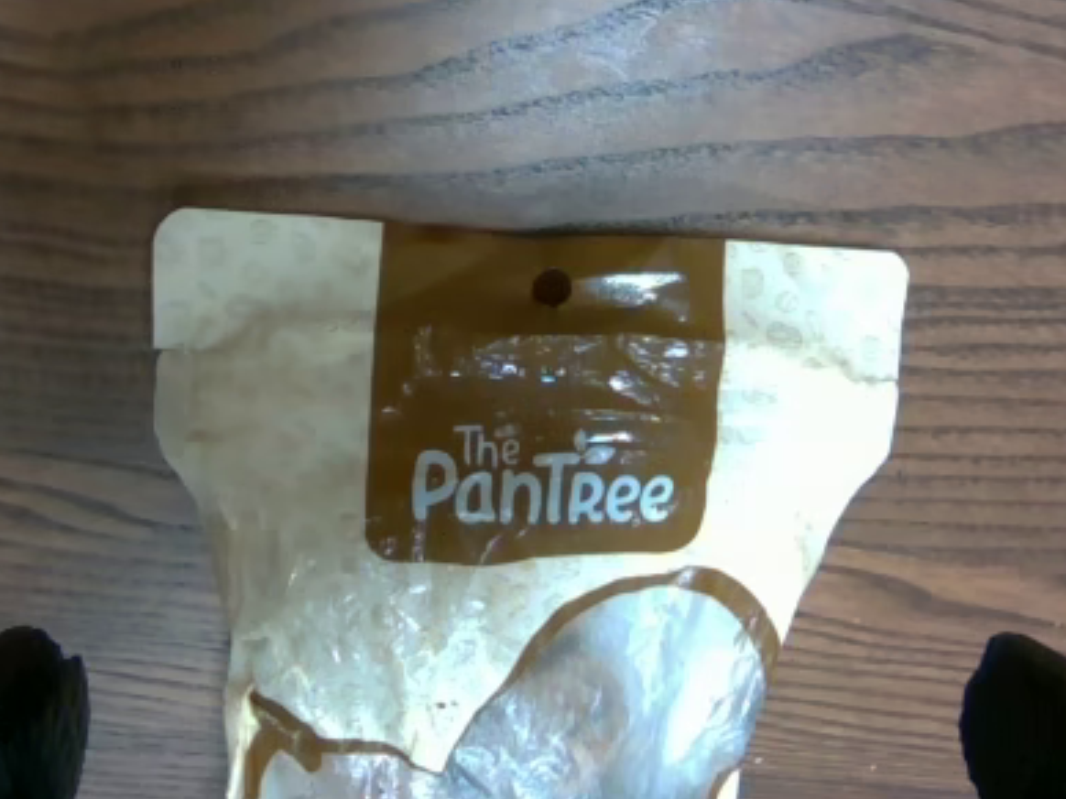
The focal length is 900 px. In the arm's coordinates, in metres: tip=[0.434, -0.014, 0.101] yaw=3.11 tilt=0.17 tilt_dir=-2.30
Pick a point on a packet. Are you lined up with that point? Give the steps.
Packet: pixel (526, 443)
Spot straight below the gripper: (445, 408)
Error right in the picture ≈ 0.015 m
Error up in the picture ≈ -0.008 m
Picture right, in the arm's axes = (cos(yaw), sin(yaw)) = (cos(3.11), sin(3.11)) = (-1.000, 0.032)
Picture up, in the arm's axes = (-sin(yaw), cos(yaw)) = (-0.032, -1.000)
Move = error right · picture right + error up · picture up = 0.015 · (-1.000, 0.032) + (-0.008) · (-0.032, -1.000) = (-0.015, 0.008) m
Target = tip + move = (0.434, -0.014) + (-0.015, 0.008) = (0.419, -0.006) m
Distance to move = √((-0.015)² + 0.008²) = 0.017 m
Lined up (within 0.02 m)? 0.017 < 0.02, so yes
